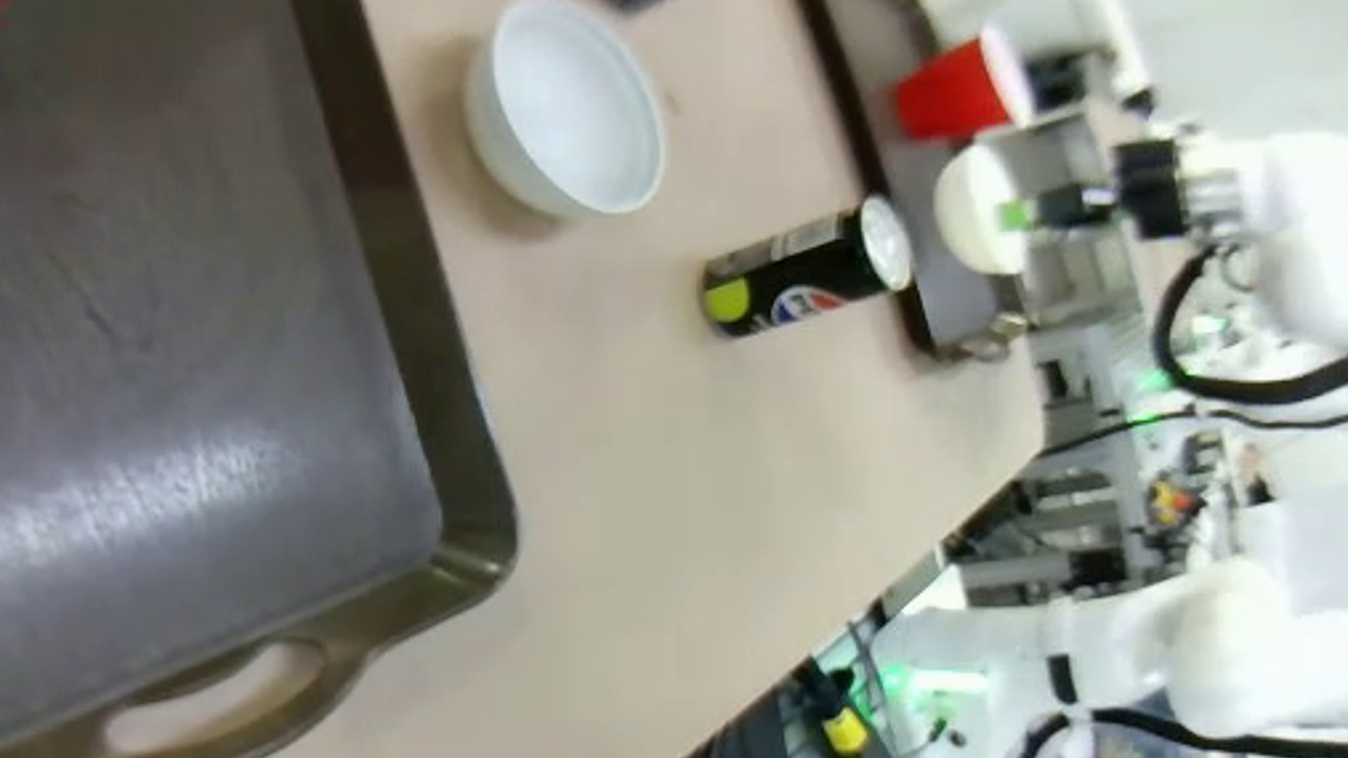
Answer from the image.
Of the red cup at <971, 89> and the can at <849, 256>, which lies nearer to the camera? The can.
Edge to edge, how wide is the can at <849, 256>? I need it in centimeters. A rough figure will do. Around 5 cm.
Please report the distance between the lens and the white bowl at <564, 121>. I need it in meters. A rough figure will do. Around 0.47 m.
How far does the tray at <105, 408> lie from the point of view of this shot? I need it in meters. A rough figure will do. Around 0.30 m.
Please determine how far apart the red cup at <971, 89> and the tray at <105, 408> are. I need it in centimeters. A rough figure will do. Around 77 cm.
